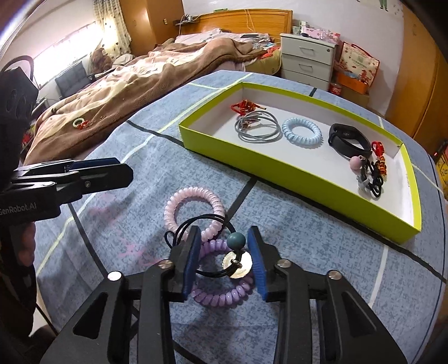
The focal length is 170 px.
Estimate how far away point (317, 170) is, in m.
0.160
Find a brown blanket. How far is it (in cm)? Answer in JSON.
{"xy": [118, 92], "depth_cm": 53.7}
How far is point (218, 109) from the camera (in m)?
0.222
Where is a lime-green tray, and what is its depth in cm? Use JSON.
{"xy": [294, 171], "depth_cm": 12.7}
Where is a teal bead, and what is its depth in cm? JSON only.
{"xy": [236, 241], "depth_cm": 11.5}
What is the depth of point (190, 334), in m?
0.088
